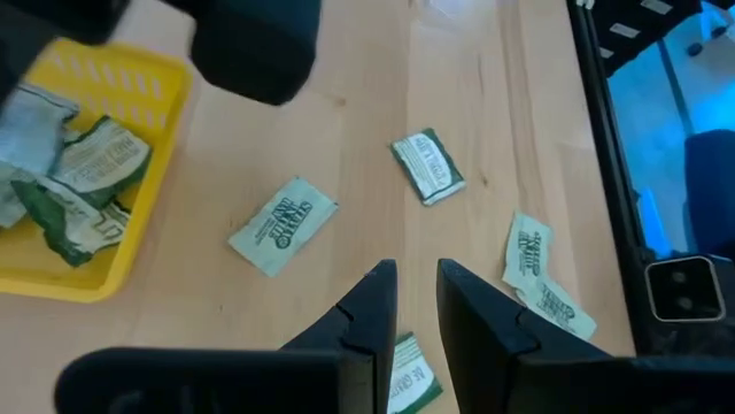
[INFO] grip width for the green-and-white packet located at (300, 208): 3.2 cm
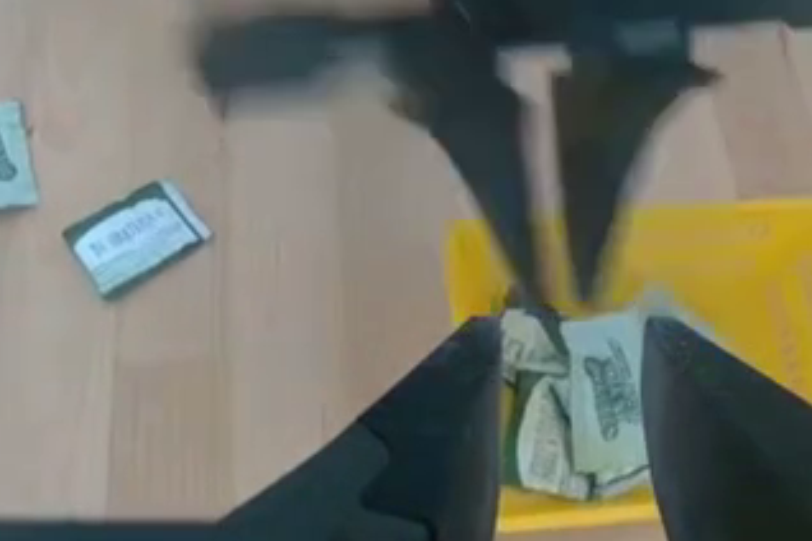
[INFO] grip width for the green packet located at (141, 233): 5.0 cm
